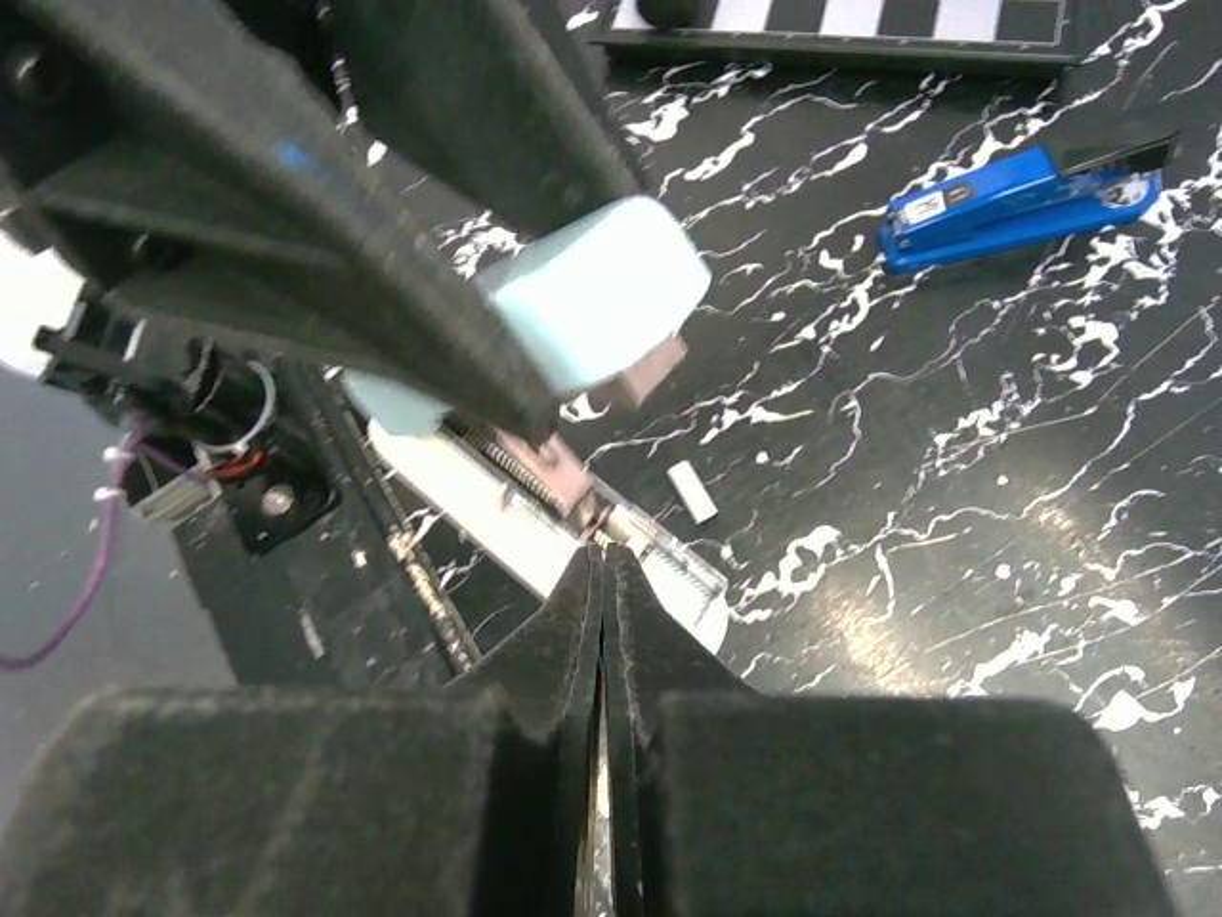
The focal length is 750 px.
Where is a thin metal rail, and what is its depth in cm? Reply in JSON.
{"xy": [436, 602], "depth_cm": 44.1}
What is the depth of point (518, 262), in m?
0.117
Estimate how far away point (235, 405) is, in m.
0.461
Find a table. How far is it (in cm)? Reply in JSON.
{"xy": [917, 440], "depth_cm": 41.0}
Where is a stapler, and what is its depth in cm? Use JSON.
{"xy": [1022, 197], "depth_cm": 40.2}
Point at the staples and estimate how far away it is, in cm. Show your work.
Location: (690, 491)
Endpoints: (677, 465), (708, 520)
Apparent size = √((708 − 677)² + (520 − 465)²) = 63 px
Real size ≈ 3.6 cm
Depth = focal length × real size / apparent size = 750 × 3.6 / 63 = 42.9 cm
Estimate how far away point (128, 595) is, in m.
0.485
